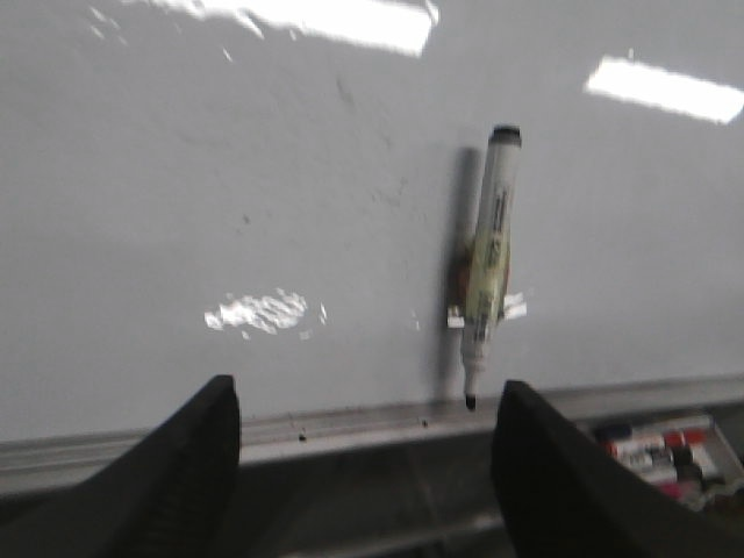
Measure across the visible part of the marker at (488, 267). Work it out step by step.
True size ≈ 13.5 cm
Opposite edges: (470, 409), (508, 126)
Size in the image = √((508 − 470)² + (409 − 126)²) = 286 px
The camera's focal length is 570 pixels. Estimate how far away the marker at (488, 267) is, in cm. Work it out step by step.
Distance = focal length × true size / size in the image = 570 × 13.5 / 286 = 26.9 cm
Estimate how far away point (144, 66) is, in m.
0.206
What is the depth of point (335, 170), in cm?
24.3
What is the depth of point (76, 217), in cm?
19.8
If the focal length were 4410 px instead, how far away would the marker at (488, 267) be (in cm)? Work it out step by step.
Distance = focal length × true size / size in the image = 4410 × 13.5 / 286 = 208.2 cm
